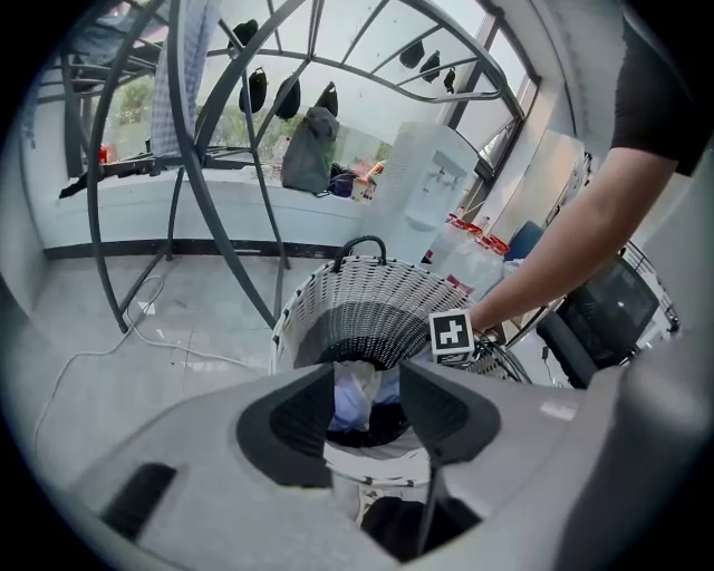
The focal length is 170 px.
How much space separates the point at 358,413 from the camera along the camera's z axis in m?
0.38

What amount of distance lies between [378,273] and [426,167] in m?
0.51

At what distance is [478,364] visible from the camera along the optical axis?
0.960 ft

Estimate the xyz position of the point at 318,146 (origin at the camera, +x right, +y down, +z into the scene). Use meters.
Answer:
(-0.208, -0.637, 0.663)

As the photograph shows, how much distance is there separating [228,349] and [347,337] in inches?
15.80

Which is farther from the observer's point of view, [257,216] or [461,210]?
[461,210]

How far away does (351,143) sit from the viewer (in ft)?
3.27

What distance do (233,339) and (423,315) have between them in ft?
2.05

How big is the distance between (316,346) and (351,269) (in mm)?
217

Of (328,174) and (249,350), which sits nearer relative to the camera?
(249,350)

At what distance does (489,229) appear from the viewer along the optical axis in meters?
1.50

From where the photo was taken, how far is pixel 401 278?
16.13 inches

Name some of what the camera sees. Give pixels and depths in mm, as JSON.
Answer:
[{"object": "grey garment", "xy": [310, 151], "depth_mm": 656}]

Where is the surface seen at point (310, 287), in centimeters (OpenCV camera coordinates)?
(-8.3, 1.1, 26.4)

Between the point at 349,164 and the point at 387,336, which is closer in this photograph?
the point at 387,336

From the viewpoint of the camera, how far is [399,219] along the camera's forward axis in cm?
69.7

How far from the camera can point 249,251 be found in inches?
31.36

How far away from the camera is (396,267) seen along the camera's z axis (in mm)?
390
